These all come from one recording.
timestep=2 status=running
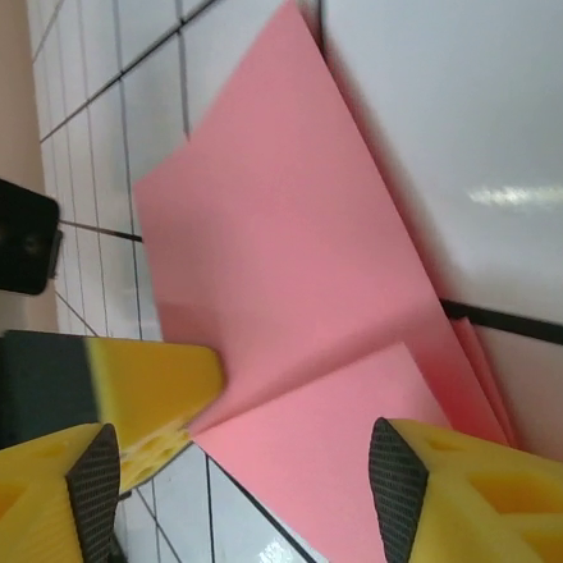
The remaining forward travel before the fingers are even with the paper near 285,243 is seven centimetres.
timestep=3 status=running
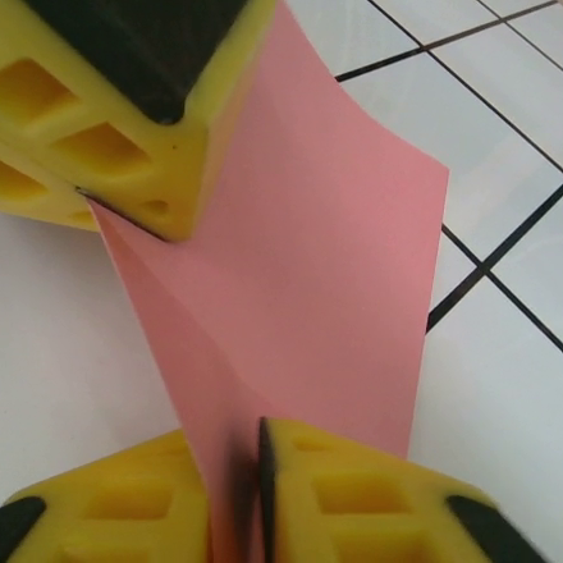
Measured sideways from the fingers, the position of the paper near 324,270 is two centimetres to the right.
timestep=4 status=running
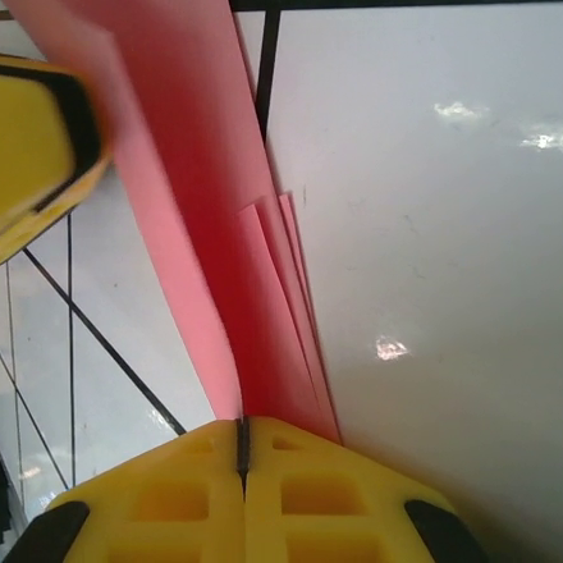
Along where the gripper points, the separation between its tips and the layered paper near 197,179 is two centimetres.
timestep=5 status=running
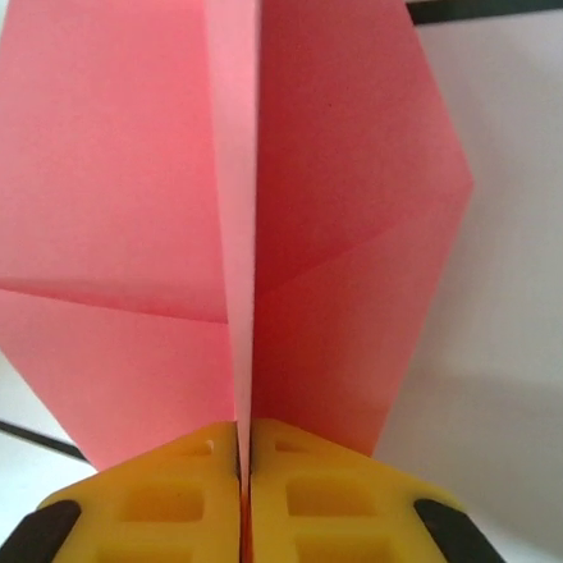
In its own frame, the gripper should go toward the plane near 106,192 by three centimetres to the left and four centimetres up.
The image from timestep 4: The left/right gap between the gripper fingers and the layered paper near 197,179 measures one centimetre to the left.
